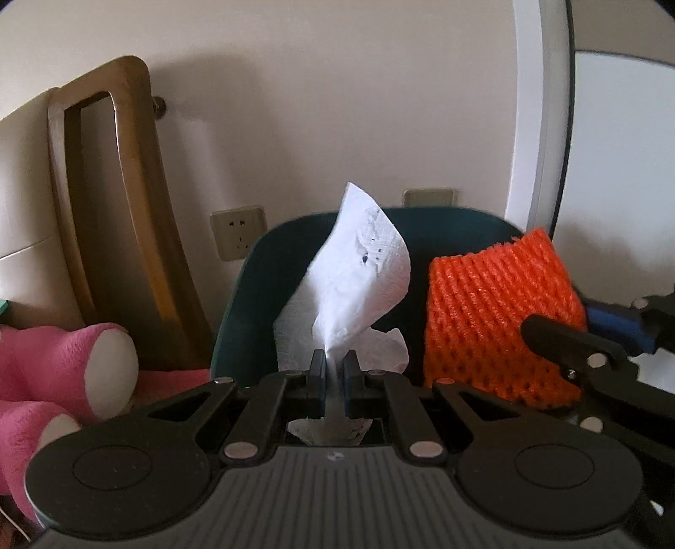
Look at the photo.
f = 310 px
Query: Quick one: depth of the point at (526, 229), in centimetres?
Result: approx. 42.0 centimetres
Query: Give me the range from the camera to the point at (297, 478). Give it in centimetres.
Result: approx. 5.0 centimetres
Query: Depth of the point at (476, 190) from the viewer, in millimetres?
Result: approx. 440 millimetres
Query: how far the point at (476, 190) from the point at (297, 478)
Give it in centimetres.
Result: approx. 48.5 centimetres
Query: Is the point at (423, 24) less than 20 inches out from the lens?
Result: yep
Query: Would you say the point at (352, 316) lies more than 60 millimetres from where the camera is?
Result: yep
